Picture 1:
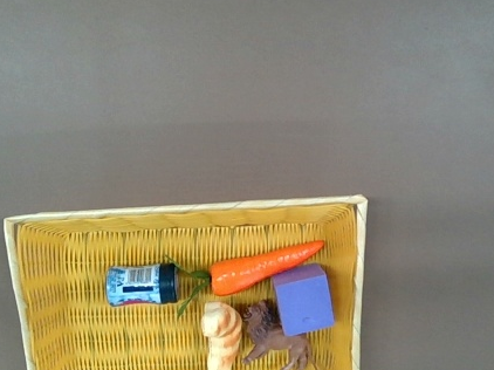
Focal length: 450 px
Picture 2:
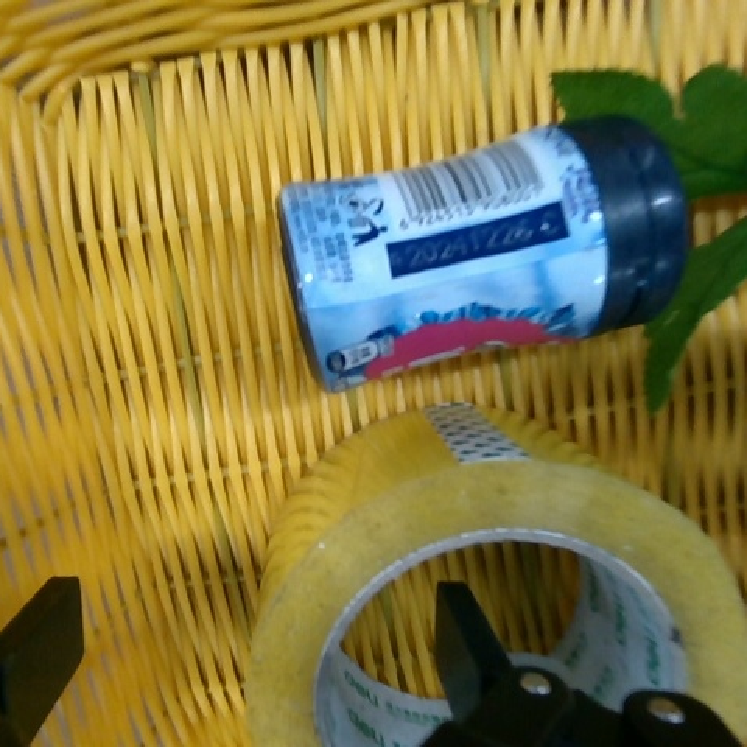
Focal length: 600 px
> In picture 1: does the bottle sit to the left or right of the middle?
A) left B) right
A)
